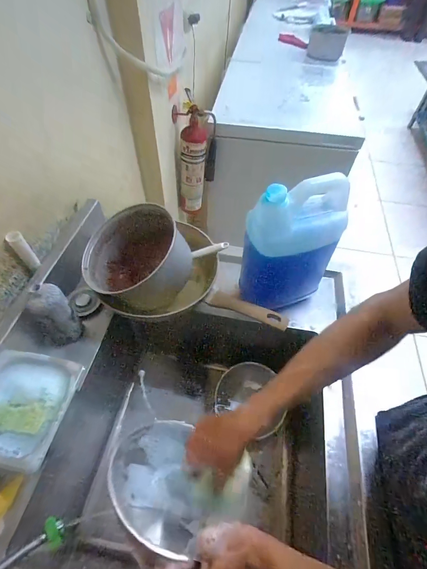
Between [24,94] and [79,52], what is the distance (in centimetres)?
20.2

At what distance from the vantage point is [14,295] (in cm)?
63.3

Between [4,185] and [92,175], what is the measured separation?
52.4cm

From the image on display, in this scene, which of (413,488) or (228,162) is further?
(228,162)

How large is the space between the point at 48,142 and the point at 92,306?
623 mm

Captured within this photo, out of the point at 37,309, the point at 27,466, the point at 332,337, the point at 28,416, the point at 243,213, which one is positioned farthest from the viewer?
the point at 243,213

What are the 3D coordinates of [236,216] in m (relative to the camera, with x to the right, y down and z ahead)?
(0.131, -0.386, 1.679)

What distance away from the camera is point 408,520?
0.402 meters

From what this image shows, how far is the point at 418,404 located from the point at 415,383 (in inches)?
11.28

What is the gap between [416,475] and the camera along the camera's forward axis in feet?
1.379

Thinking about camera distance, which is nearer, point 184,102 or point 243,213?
point 184,102

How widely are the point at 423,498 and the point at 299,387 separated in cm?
22.5

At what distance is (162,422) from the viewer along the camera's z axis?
48.4 cm

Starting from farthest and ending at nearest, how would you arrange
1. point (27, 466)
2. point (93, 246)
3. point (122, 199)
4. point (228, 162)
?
point (228, 162), point (122, 199), point (93, 246), point (27, 466)

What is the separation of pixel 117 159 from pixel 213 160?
18.59 inches

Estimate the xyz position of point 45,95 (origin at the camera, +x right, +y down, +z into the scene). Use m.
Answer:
(-0.497, -0.561, 0.873)

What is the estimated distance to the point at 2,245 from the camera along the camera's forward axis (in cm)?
60.8

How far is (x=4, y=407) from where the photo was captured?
511mm

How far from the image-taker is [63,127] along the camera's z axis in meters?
0.960

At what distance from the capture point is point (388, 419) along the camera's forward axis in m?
0.547

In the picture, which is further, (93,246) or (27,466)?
(93,246)

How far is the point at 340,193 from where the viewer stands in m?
0.543

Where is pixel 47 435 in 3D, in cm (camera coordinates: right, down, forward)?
(-26.6, 24.2, 47.2)
